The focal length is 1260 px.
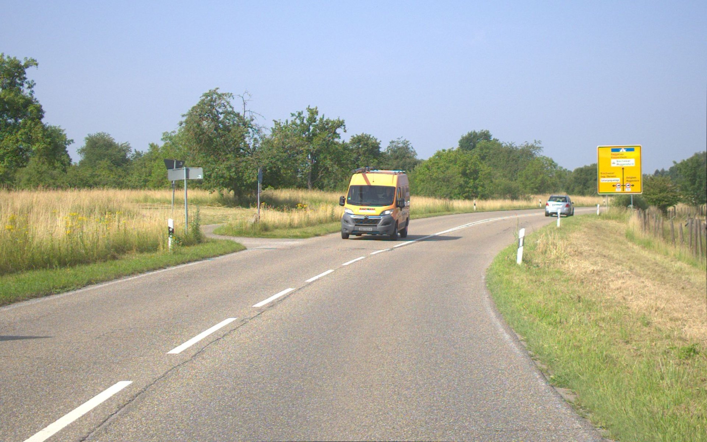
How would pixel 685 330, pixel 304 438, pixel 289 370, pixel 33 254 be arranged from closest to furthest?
pixel 304 438, pixel 289 370, pixel 685 330, pixel 33 254

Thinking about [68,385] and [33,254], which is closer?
[68,385]

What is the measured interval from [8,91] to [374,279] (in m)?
43.4

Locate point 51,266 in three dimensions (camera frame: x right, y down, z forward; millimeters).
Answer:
(-5935, 991, 24997)

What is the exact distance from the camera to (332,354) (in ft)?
42.2

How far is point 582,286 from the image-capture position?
24.0 m

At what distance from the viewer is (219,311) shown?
58.7ft

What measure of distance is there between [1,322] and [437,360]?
6.20 metres

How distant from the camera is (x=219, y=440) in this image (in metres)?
8.10

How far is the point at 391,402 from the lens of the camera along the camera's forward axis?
9.85 m

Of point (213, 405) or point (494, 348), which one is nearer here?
point (213, 405)

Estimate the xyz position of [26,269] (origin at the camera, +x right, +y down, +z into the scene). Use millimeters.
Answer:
(-6184, 1000, 24057)

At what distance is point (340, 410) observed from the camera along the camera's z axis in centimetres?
935

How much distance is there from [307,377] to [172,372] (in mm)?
1196

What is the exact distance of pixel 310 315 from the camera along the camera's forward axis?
56.8 ft

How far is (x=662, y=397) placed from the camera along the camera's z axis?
9395mm

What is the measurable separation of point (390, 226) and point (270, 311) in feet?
94.1

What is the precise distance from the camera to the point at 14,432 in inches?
324

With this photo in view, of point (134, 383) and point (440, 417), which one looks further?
point (134, 383)

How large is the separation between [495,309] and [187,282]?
713 cm

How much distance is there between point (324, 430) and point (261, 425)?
0.54 meters

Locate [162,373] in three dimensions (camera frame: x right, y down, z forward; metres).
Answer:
(-1.66, 1.37, 11.14)

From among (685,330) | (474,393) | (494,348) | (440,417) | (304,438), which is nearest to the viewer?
(304,438)
